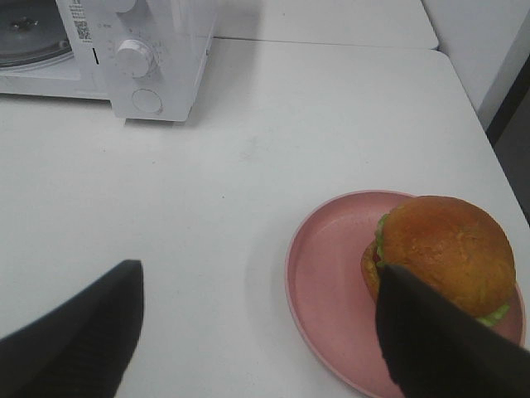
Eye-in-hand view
The arm's lateral step to align the jaws with the pink plate @ (x=330, y=281) is 64 mm to the right.
The distance from the camera to the pink plate @ (x=330, y=281) is 373 mm.
